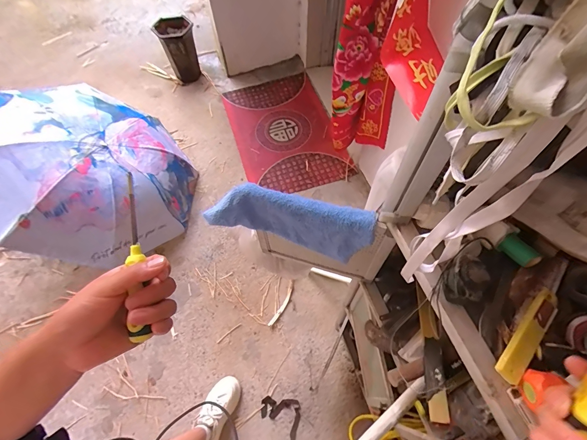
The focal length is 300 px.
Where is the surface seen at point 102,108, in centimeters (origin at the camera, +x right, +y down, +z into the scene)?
(-78.8, -45.9, 125.7)

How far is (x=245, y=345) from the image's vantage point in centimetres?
125.9

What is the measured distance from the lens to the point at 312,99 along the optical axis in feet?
6.103

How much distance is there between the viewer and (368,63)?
1068 millimetres

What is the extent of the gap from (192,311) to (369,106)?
1137 millimetres

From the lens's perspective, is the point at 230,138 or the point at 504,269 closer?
the point at 504,269

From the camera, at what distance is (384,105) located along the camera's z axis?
1194 mm

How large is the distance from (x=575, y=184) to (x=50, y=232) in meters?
1.420

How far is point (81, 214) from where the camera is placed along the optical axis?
1119mm

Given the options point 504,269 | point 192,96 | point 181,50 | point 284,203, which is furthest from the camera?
point 192,96

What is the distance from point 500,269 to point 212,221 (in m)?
0.461

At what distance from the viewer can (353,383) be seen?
1186 mm

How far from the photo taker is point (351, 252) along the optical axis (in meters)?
0.543

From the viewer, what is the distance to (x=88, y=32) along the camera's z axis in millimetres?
1866

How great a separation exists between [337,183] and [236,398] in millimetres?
1097

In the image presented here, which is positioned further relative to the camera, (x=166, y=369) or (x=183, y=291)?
(x=183, y=291)

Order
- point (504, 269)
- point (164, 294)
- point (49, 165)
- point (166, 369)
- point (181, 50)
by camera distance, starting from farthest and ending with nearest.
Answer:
point (181, 50)
point (166, 369)
point (49, 165)
point (504, 269)
point (164, 294)

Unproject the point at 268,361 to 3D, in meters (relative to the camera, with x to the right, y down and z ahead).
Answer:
(-0.101, 0.575, 1.234)

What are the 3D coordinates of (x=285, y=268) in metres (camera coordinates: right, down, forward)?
(-0.020, 0.123, 0.779)

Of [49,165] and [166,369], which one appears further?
[166,369]

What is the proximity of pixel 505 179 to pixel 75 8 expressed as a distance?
247.3cm

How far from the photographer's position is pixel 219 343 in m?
1.262

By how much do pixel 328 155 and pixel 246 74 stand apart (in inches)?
31.19
